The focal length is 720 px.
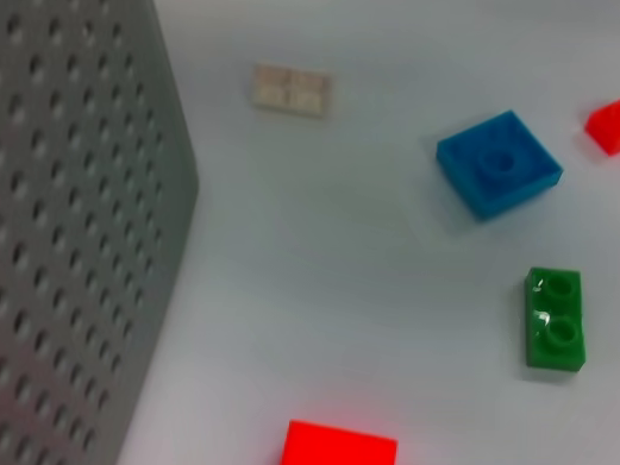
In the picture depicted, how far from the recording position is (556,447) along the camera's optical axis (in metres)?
0.217

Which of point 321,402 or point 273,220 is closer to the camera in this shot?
point 321,402

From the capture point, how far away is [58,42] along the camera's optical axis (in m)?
0.149

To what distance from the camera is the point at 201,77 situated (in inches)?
11.79

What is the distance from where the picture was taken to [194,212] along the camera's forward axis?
26.6 centimetres

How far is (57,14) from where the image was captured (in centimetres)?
14.6

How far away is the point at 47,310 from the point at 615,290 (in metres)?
0.179

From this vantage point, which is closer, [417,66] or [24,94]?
[24,94]

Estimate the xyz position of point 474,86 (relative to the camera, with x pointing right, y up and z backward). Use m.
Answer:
(0.065, 0.058, -0.290)

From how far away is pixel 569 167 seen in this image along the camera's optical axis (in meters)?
0.268

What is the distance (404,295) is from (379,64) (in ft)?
0.345

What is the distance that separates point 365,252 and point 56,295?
0.395 ft

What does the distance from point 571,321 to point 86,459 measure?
14.6 cm

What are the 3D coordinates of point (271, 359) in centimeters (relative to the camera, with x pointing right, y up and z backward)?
(-1.2, -4.1, -23.6)

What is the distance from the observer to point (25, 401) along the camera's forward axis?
0.154 m

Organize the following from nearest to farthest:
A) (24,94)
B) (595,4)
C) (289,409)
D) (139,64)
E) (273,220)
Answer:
(24,94) < (139,64) < (289,409) < (273,220) < (595,4)

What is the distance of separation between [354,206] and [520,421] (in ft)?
0.304

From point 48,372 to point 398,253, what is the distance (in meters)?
0.129

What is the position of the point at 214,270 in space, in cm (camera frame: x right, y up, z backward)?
(-3.3, -1.3, -25.3)

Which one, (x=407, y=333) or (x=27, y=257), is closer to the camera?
(x=27, y=257)

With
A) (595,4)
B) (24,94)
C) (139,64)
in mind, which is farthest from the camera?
(595,4)

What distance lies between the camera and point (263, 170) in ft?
0.898

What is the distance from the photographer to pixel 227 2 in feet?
1.053
